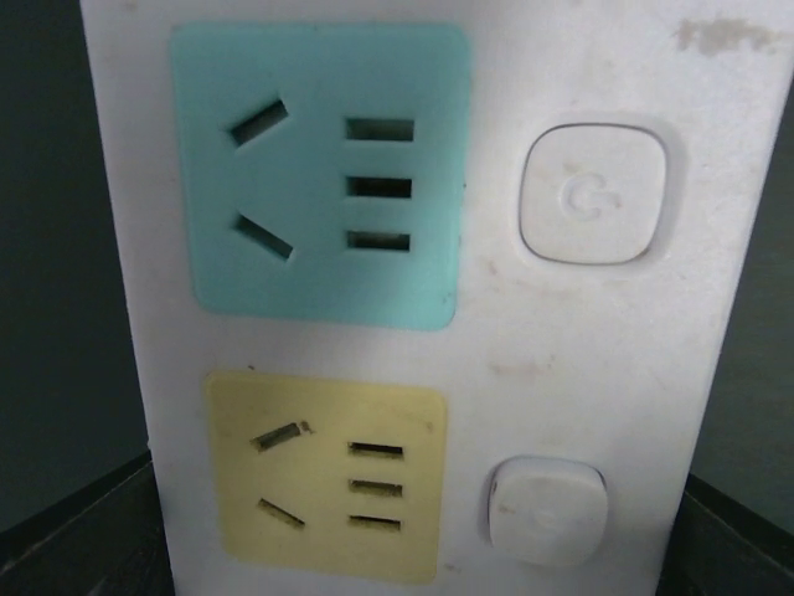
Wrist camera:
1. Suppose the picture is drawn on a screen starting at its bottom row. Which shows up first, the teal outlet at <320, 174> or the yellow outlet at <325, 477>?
the yellow outlet
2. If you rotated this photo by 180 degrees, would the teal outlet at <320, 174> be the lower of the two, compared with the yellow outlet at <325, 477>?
yes
